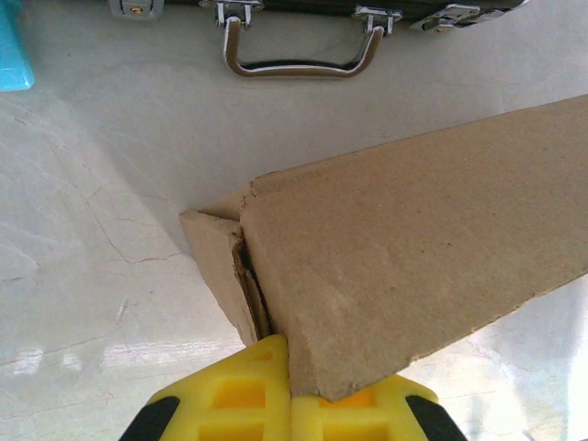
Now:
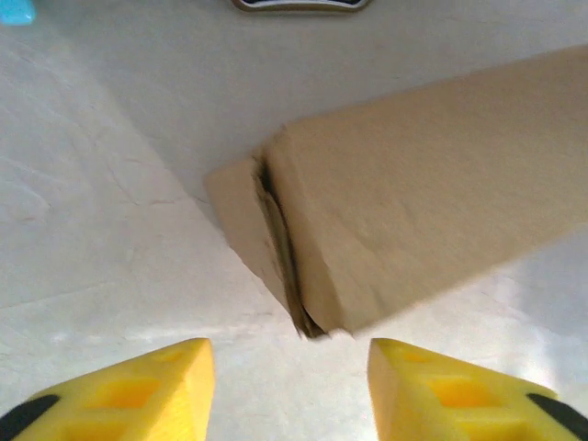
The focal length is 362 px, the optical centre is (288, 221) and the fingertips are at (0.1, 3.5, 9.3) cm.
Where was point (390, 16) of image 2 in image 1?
[382, 79]
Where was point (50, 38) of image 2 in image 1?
[46, 101]
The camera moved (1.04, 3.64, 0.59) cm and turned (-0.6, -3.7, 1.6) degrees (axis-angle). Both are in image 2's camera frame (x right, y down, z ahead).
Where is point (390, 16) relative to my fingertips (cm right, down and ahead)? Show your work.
Same point in image 1: (382, 79)
Lens distortion: small
Without the rotation = (382, 79) rotated by (0.6, 3.7, -1.6) degrees = (404, 69)
Shift in y = 69 − 16 = 53 px
Pixels from centre = 69 − 221 = -152 px
Depth = (focal length × move down − pixels from centre × move ahead) ÷ shift = (362 × 3.64 − (-152) × 0.59) ÷ 53 = (1317.68 − (-89.68)) ÷ 53 = 1407.36 ÷ 53 = 26.6 cm
Right of the camera ≈ 7.6 cm
Down from the camera ≈ -15.3 cm
Offset = (right, down, depth) − fingertips = (7.6, -15.3, 26.6) − (0.1, 3.5, 9.3) = (7.5, -18.8, 17.3) cm
If I closed now, would that point be between the fingertips? no
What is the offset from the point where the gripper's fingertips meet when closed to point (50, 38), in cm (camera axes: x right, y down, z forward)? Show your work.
Same point in image 1: (46, 101)
Lens distortion: small
Without the rotation = (46, 101) rotated by (0.6, 3.7, -1.6) degrees = (75, 108)
Shift in y = 108 − 38 = 70 px
Pixels from centre = 108 − 221 = -113 px
Depth = (focal length × move down − pixels from centre × move ahead) ÷ shift = (362 × 3.64 − (-113) × 0.59) ÷ 70 = (1317.68 − (-66.67)) ÷ 70 = 1384.35 ÷ 70 = 19.8 cm
Right of the camera ≈ -13.2 cm
Down from the camera ≈ -10.1 cm
Offset = (right, down, depth) − fingertips = (-13.2, -10.1, 19.8) − (0.1, 3.5, 9.3) = (-13.3, -13.6, 10.5) cm
If I closed now, would that point be between the fingertips? no
